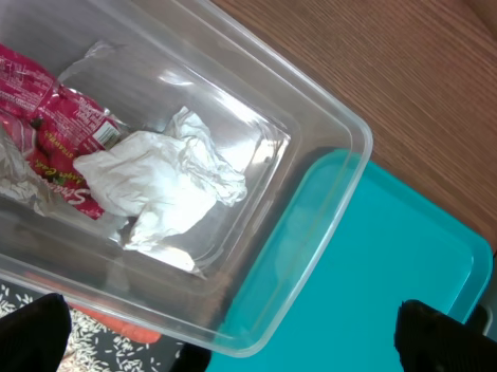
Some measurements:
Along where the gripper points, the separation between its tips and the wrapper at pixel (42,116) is 17.1 cm.
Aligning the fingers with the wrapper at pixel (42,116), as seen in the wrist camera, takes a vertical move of 1.3 cm up.
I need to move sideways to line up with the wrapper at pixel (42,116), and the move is 13.6 cm left.
